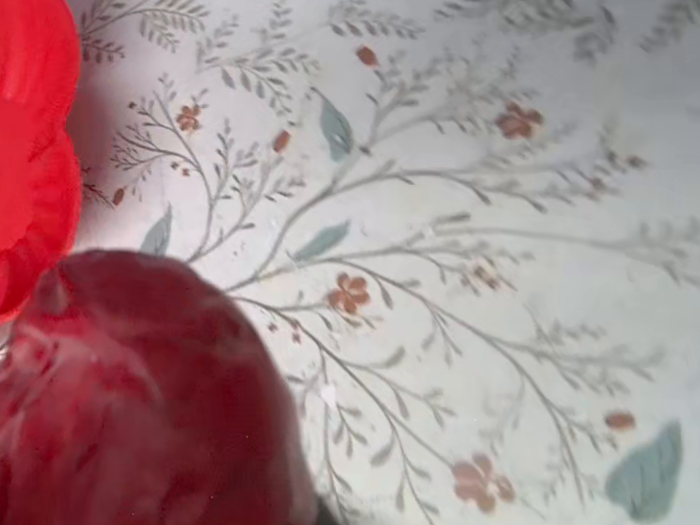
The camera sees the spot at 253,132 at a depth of 30 centimeters.
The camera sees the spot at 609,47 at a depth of 28 centimeters.
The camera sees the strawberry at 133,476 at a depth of 7 centimeters.
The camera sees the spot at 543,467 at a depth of 27 centimeters.
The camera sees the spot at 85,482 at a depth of 7 centimeters.
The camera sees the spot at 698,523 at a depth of 26 centimeters.
